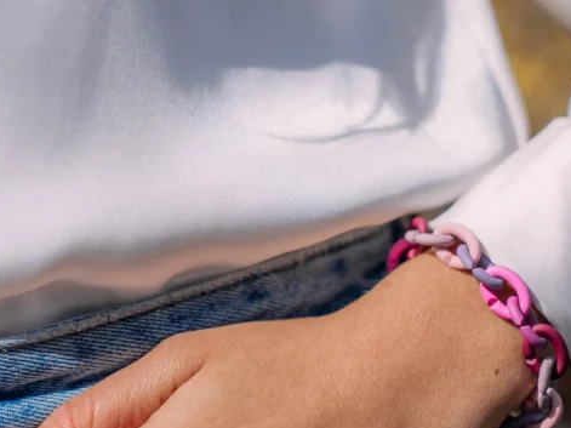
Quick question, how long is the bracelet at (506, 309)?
~70mm

